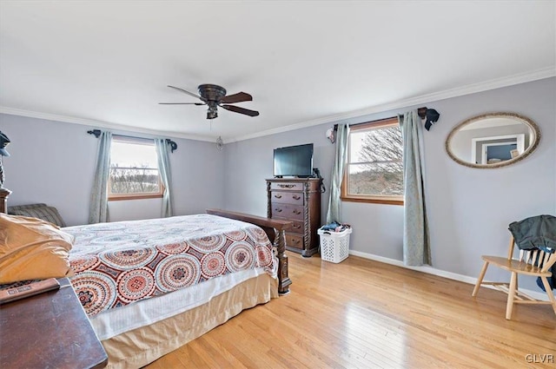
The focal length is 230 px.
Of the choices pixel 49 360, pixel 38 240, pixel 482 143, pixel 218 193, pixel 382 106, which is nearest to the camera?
pixel 49 360

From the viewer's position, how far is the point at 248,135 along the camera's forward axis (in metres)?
5.25

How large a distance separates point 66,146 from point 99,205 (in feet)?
3.53

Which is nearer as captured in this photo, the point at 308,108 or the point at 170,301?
the point at 170,301

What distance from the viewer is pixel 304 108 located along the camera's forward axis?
134 inches

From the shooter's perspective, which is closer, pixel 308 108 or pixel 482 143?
pixel 482 143

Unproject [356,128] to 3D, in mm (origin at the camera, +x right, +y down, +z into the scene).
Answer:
(1233, -886, 3584)

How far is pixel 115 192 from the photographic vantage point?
4.31 m

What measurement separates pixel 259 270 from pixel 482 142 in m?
2.87

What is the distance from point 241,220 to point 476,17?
8.66ft

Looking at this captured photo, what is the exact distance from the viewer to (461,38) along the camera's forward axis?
1.74 metres

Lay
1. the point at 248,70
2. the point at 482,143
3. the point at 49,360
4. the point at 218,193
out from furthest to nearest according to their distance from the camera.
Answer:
1. the point at 218,193
2. the point at 482,143
3. the point at 248,70
4. the point at 49,360

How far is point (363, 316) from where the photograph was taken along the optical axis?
6.76 feet

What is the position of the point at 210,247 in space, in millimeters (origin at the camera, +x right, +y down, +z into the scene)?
(-577, 536, 1959)

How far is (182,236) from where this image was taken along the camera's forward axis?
199 centimetres

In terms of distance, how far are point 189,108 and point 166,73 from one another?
1.12 metres

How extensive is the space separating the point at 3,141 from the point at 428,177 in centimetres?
418

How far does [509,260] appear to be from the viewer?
7.33 ft

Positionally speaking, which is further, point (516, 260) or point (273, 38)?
point (516, 260)

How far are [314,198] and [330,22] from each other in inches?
104

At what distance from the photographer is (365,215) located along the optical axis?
3531 mm

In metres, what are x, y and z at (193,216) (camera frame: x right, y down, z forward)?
(-1.13, 0.43, 3.04)

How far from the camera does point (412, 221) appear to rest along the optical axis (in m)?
2.95
